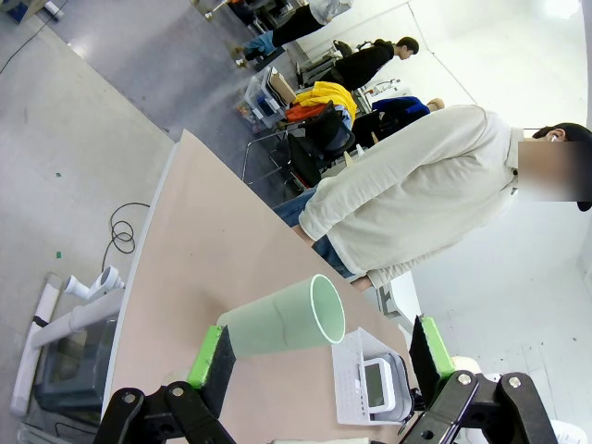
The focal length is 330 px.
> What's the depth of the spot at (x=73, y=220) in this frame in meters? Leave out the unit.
1.11
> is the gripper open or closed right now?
the gripper is open, with its jaws spread wide apart.
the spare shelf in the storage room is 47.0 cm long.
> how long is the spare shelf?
47.0 cm
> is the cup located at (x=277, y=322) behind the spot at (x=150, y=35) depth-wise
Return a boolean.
false
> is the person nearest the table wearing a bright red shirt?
no, their top is off-white.
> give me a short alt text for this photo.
a robot gripper reaches over a table with a pale green cup and a white basket while a person in a cap stands nearby.
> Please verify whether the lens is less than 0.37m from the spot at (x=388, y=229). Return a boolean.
false
